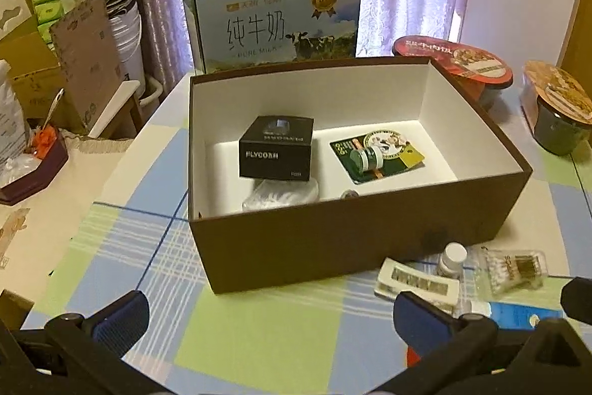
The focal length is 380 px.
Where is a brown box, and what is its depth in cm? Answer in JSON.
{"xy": [359, 236], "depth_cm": 33.7}
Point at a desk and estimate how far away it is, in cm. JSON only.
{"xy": [259, 336], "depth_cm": 34.5}
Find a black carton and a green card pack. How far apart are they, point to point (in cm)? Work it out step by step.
Black carton: pixel (276, 148), depth ≈ 39.7 cm
Green card pack: pixel (377, 150), depth ≈ 49.7 cm
Difference in the image plane ≈ 13.9 cm
Depth difference = 49.7 − 39.7 = 10.0 cm
Distance = √(difference in the image plane² + depth difference²) = √(13.9² + 10.0²) = 17.1 cm
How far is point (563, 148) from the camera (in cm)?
47.4
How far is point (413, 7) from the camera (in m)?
1.233
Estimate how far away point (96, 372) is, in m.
0.068
